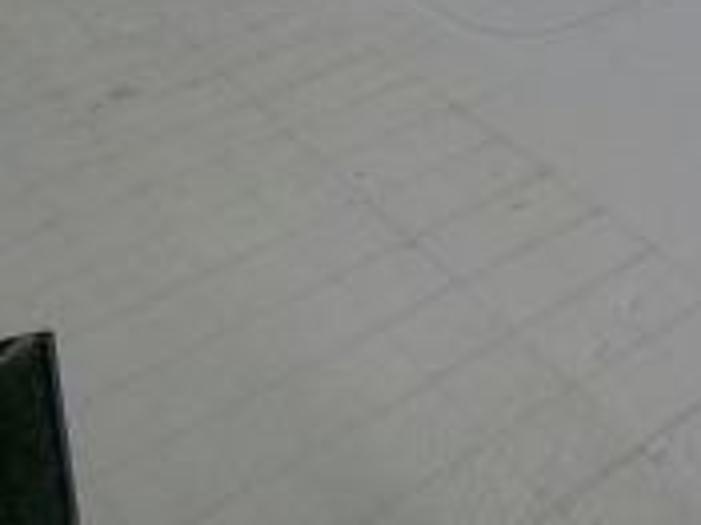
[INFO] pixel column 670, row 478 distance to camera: 17.0 centimetres
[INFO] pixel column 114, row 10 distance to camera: 31.4 centimetres
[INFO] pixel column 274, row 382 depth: 19.1 centimetres
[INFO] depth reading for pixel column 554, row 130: 25.8 centimetres
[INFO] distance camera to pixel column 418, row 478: 17.2 centimetres
